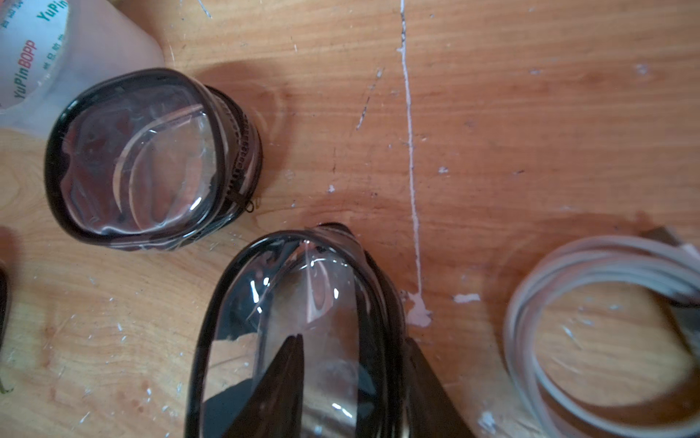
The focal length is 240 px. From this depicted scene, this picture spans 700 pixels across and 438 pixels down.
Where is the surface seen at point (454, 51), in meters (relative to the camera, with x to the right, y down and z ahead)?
(0.048, -0.072, 0.117)

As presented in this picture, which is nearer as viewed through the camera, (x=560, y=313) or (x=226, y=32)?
(x=560, y=313)

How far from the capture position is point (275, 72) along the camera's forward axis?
0.143 m

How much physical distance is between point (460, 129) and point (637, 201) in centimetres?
6.8

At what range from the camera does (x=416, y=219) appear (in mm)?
111

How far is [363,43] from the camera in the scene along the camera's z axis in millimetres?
131

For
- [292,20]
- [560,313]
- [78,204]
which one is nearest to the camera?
[560,313]

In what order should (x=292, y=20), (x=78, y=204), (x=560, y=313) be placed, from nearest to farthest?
(x=560, y=313), (x=78, y=204), (x=292, y=20)

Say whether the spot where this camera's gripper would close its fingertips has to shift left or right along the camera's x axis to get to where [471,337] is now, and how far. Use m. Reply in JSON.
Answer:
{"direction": "right", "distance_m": 0.047}

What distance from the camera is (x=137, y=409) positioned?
134 mm

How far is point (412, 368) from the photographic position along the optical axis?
3.13 inches

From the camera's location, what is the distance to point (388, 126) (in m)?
0.120

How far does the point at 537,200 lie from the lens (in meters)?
0.099

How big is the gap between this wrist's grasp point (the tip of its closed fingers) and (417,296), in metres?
0.033

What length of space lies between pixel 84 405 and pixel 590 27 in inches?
12.47

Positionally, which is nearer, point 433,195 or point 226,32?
point 433,195

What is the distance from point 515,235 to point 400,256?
47 millimetres

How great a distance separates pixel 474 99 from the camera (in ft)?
0.366

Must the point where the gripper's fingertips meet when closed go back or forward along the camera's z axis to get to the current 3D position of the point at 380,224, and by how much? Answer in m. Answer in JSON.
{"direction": "forward", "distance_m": 0.019}

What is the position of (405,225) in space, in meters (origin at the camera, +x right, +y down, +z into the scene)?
(0.023, 0.006, 0.111)

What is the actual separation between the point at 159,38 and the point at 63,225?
136 mm

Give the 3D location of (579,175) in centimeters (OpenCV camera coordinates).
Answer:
(8.9, -1.4, 9.7)

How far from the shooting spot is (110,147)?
136 millimetres

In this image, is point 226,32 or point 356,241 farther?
point 226,32

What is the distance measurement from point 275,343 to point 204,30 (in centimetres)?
19.0

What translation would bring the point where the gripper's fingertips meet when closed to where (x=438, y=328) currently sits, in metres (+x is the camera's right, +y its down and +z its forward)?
(0.035, -0.005, 0.006)

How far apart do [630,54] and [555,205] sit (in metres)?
0.065
